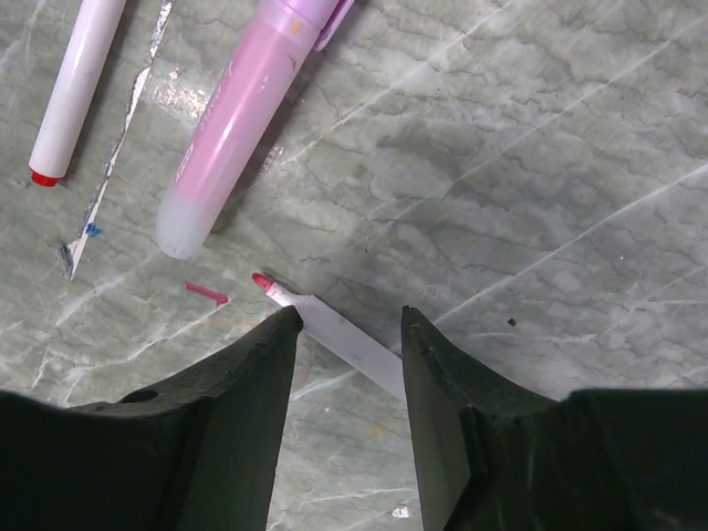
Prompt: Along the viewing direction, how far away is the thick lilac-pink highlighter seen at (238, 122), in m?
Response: It's about 0.12 metres away.

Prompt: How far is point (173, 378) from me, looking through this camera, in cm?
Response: 9 centimetres or so.

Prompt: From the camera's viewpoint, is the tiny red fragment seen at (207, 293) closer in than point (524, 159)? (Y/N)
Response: N

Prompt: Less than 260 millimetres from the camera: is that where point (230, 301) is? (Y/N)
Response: Y

